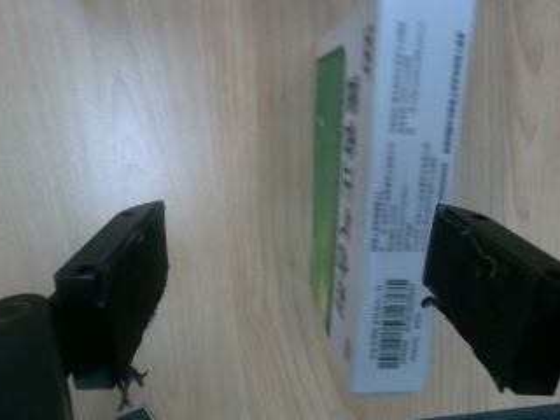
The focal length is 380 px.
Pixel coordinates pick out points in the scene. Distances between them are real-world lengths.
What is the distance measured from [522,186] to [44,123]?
0.271 meters

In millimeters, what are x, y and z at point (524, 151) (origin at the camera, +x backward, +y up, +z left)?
(-223, 33, -138)

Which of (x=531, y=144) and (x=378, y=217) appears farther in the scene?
(x=531, y=144)

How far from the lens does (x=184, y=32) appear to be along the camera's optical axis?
0.189 meters

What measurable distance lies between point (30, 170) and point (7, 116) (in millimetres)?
30

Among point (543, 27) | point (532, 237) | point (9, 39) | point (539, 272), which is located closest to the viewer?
point (539, 272)

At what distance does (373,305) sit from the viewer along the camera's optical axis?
0.447 ft

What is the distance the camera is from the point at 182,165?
0.208m

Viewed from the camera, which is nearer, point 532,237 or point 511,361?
point 511,361

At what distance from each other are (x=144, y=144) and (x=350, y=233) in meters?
0.124

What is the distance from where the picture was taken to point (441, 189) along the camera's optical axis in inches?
4.99

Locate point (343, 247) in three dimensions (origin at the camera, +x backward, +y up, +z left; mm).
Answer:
(-156, -15, -26)

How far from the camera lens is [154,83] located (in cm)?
19.5

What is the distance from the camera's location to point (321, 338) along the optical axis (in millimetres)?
246

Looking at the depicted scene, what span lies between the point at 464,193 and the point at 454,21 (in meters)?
0.135

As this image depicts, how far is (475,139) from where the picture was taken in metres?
0.219

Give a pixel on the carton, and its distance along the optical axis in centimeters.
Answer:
(399, 175), 12.5 centimeters

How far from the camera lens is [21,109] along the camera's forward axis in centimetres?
19.2
